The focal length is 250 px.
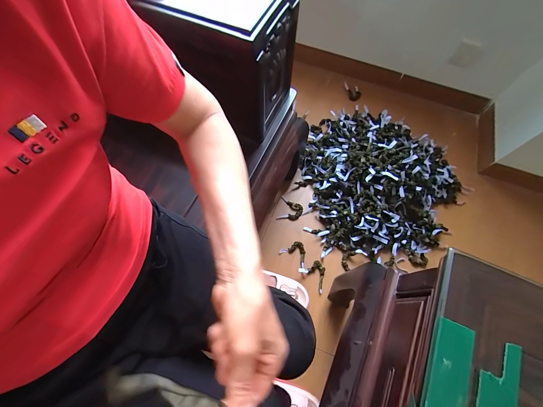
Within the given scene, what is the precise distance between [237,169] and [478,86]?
1.313 metres

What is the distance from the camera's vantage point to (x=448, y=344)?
0.286 meters

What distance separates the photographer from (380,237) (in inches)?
34.12

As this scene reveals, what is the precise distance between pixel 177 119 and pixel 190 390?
27.2cm

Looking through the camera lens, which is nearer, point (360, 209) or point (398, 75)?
point (360, 209)

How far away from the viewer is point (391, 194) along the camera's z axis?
0.863 metres

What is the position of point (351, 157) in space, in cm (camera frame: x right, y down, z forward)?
(28.4, -16.3, 89.6)

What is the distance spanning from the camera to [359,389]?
40.7 cm

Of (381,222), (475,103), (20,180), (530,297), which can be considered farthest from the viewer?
(475,103)

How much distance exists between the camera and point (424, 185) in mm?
901

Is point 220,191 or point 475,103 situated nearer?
point 220,191

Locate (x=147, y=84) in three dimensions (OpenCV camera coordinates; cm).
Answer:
(-11.0, -10.6, 22.3)

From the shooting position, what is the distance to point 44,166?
0.171m

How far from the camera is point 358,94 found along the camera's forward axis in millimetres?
1172

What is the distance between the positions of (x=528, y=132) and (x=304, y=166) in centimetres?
75.3

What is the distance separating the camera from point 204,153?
0.292 m

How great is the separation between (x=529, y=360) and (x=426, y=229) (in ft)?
2.307

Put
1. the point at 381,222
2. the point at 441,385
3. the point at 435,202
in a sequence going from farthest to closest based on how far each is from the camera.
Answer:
the point at 435,202 → the point at 381,222 → the point at 441,385

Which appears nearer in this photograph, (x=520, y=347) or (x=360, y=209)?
(x=520, y=347)

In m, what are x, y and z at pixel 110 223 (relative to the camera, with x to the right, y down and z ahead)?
(-0.196, 0.024, 0.307)

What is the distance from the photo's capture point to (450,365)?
27.7cm

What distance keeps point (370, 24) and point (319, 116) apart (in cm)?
59.7

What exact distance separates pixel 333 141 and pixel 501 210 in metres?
0.706
